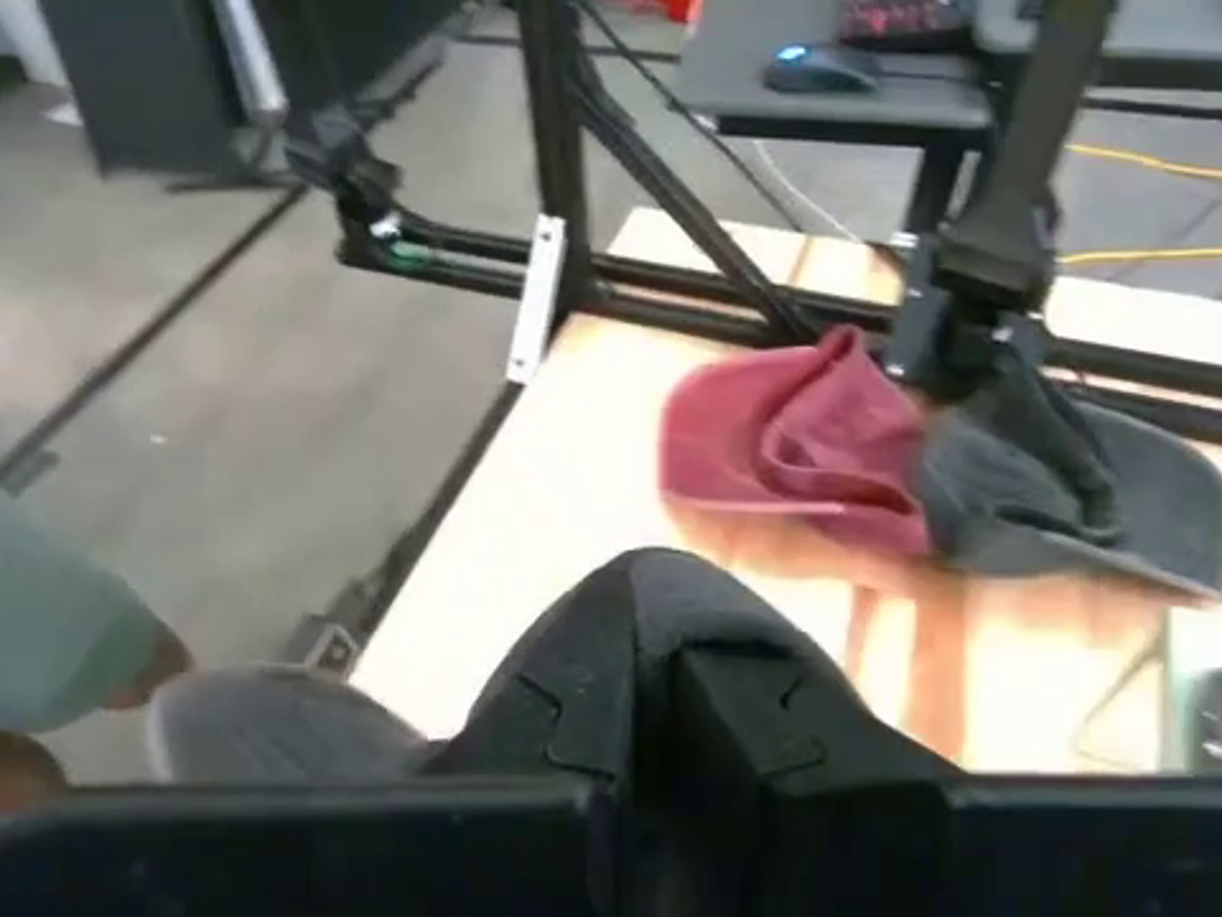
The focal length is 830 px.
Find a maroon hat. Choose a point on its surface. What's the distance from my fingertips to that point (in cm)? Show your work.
Where the fingertips would meet: at (645, 601), depth ~ 10.9 cm
Maroon hat: at (790, 421), depth ~ 66.8 cm
Forward = object depth - fingertip depth = 66.8 - 10.9 = 55.9 cm
Right of the fingertips ~ 17.1 cm
Down from the fingertips ~ -5.0 cm
Straight-line distance = sqrt(forward**2 + right**2 + down**2) = sqrt(55.9**2 + 17.1**2 + (-5.0)**2) = 58.7 cm
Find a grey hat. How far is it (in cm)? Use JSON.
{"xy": [1062, 487], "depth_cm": 62.2}
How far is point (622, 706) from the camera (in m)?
0.07
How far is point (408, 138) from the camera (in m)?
2.90
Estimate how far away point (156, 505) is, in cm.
185.3
